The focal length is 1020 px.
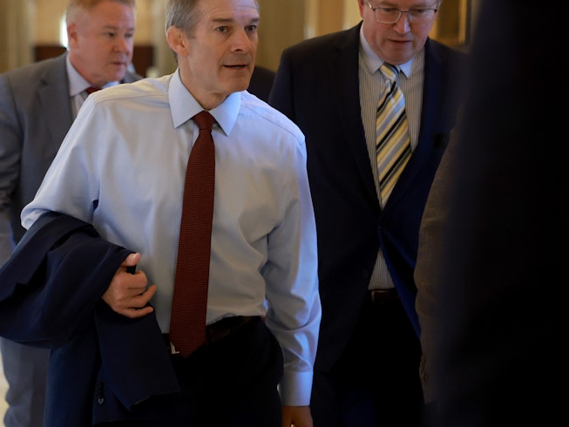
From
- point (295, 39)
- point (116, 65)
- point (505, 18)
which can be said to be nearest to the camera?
point (505, 18)

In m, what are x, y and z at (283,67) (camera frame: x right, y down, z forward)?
(0.00, -0.51, 3.58)

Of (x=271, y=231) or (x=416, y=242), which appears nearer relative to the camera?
(x=271, y=231)

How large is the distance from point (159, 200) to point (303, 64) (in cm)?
119

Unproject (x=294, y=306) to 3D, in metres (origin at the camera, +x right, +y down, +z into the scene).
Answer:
(0.03, 0.25, 2.80)

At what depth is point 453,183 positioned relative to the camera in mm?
709

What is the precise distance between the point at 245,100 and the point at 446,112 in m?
0.93

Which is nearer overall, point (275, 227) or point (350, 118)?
point (275, 227)

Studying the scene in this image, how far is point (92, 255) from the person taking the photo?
239 cm

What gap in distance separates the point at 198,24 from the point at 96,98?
0.33m

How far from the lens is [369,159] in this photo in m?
3.39

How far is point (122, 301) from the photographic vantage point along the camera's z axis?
239 cm

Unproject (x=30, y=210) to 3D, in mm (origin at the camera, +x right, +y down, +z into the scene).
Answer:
(-649, -8, 2611)

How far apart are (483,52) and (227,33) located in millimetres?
2014

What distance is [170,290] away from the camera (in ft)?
8.41

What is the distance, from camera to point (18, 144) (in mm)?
3941

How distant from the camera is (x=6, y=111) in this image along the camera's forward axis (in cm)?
391

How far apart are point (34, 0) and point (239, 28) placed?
1440 inches

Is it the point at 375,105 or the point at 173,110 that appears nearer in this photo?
the point at 173,110

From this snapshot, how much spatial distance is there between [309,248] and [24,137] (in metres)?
1.60

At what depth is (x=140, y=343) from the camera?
239 cm

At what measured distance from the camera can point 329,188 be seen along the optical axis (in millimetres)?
3444

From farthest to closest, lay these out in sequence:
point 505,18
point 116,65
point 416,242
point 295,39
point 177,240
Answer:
point 295,39 > point 116,65 > point 416,242 > point 177,240 > point 505,18
